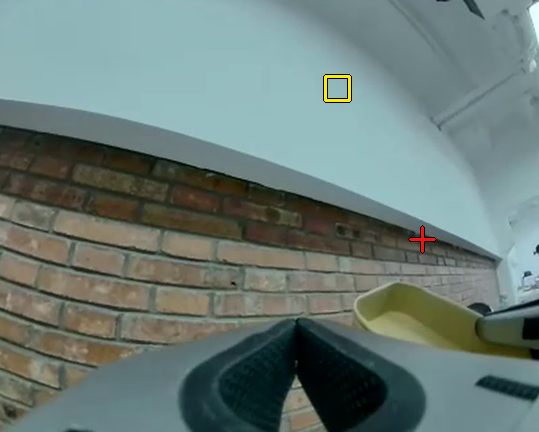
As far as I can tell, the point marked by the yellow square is 71.8 centimeters from the camera.
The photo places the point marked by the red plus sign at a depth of 86.5 centimeters.
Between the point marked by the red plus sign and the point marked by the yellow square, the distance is 83.2 centimeters.
